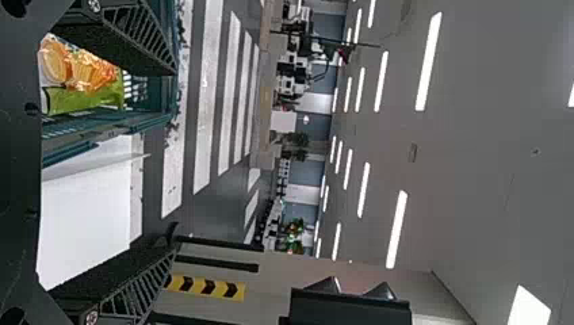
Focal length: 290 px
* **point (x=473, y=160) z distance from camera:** 2.7 m
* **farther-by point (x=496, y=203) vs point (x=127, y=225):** 1.6 m
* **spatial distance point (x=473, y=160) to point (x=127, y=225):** 2.9 m
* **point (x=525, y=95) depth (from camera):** 2.1 m
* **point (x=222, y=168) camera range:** 4.4 m
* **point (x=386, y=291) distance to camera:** 1.9 m
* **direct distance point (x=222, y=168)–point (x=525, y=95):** 3.6 m
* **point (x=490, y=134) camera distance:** 2.5 m
